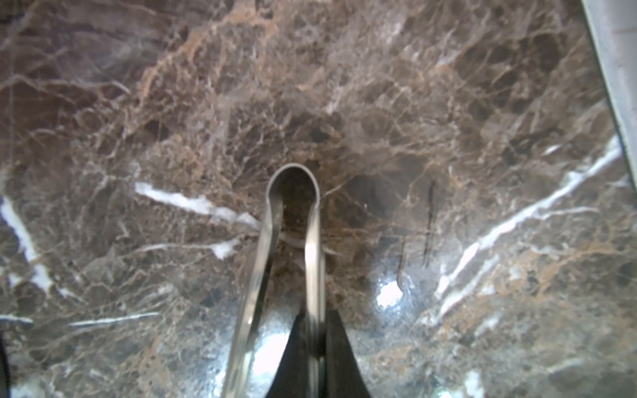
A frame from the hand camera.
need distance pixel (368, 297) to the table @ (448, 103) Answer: approximately 8.0 cm
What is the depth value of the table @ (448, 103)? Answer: approximately 8.6 cm
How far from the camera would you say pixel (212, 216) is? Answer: approximately 9.1 cm
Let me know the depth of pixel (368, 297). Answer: approximately 9.6 cm
